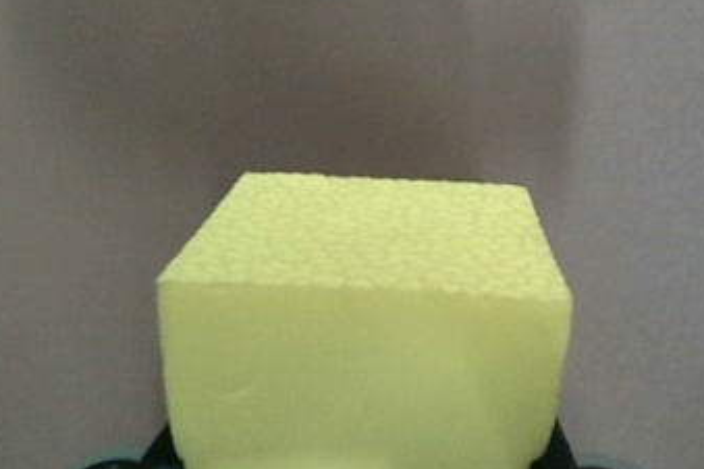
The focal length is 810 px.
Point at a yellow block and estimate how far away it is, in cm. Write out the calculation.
Location: (364, 333)
Endpoints: (169, 398), (557, 398)
Apparent span = 557 - 169 = 388 px
Actual span: about 5.6 cm
Depth = focal length * actual span / apparent span = 810 * 5.6 / 388 = 11.7 cm
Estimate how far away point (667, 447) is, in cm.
21.1
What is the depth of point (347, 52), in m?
0.207
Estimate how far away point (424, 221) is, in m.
0.143
